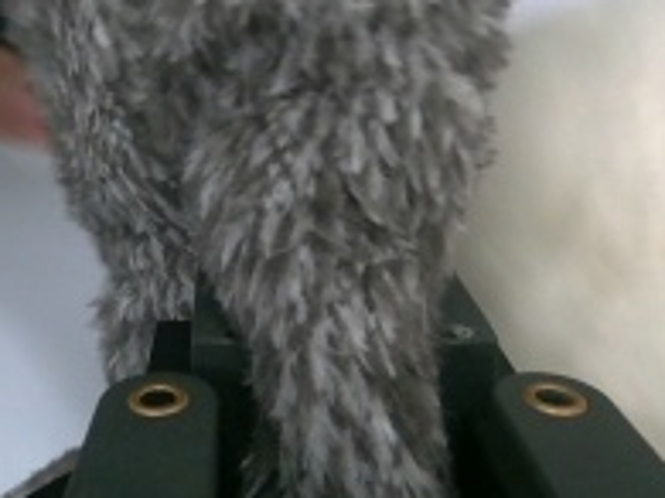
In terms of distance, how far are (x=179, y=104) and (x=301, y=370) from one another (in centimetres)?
3.5

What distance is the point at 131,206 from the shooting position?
0.10 m

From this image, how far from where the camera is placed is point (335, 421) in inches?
2.88

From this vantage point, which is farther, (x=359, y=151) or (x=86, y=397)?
(x=86, y=397)

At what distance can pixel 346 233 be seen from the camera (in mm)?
76

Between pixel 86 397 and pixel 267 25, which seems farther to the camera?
pixel 86 397

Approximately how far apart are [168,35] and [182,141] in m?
0.01

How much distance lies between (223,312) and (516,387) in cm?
3.2

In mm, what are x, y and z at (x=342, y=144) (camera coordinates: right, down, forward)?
(1, -11, 77)

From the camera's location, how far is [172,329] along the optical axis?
0.09 metres

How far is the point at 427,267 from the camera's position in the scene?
0.260 ft

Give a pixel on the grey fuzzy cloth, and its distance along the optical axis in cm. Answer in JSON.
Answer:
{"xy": [298, 223], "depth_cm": 7.7}

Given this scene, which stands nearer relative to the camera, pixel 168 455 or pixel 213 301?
pixel 168 455

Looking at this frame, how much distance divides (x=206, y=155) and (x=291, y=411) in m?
0.03

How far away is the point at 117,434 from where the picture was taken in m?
0.07

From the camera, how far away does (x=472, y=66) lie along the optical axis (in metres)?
0.08

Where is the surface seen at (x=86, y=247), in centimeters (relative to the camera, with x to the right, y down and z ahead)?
(-8.0, -0.1, 23.3)

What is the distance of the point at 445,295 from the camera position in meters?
0.09
